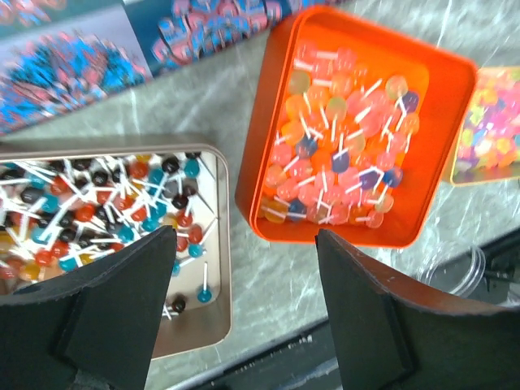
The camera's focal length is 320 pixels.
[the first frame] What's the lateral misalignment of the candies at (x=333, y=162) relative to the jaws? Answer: Right: 3.1 in
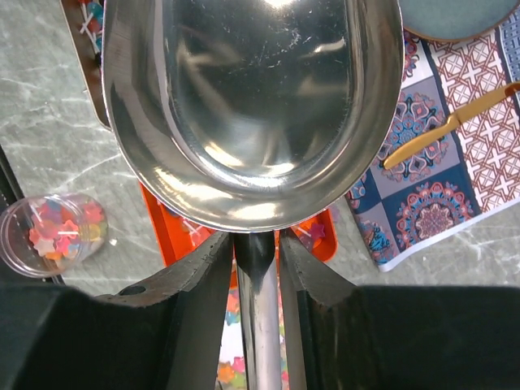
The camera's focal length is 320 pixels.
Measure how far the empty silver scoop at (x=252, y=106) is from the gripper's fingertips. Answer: Around 2.3 in
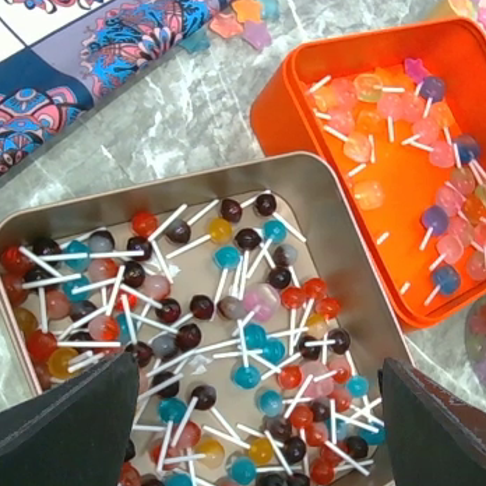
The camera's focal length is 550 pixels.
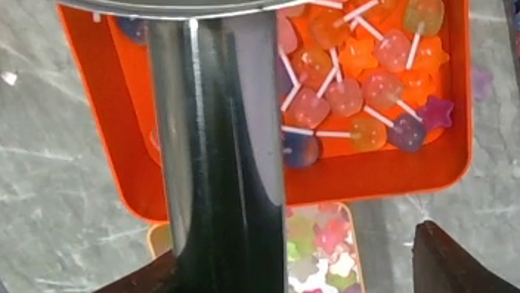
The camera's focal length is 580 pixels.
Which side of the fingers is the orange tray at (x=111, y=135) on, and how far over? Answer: Left: 4.4 in
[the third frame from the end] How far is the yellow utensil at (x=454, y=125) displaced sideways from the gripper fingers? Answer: Right: 9.4 in
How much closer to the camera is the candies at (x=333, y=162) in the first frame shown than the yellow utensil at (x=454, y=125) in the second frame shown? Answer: 3.0 in
